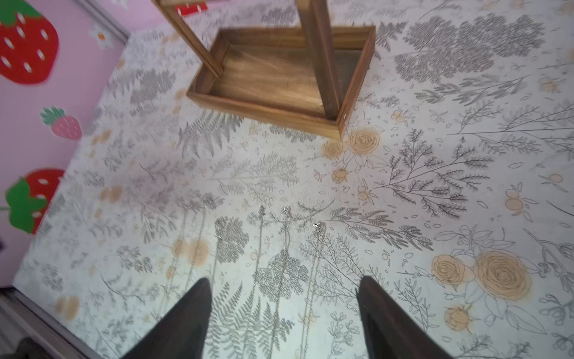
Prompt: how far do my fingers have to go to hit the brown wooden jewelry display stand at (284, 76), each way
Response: 2 mm left, then 74 mm up, then 338 mm forward

